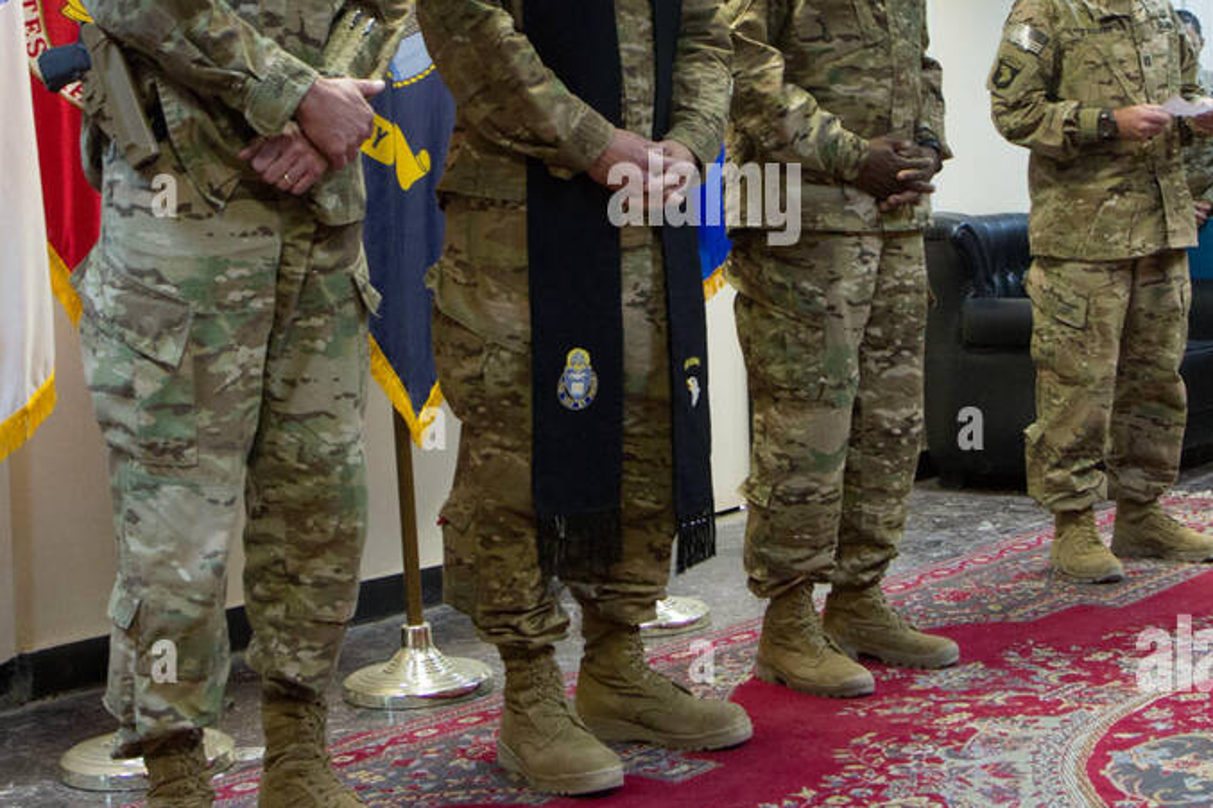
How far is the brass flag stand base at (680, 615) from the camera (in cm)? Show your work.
Opposite edges: (640, 625), (711, 615)
Real span ≈ 16.2 cm
Span in pixels = sqrt((711 - 640)^2 + (625 - 615)^2) = 72 px
Focal length ≈ 1700 px
Depth = focal length * real span / span in pixels = 1700 * 16.2 / 72 = 382.5 cm
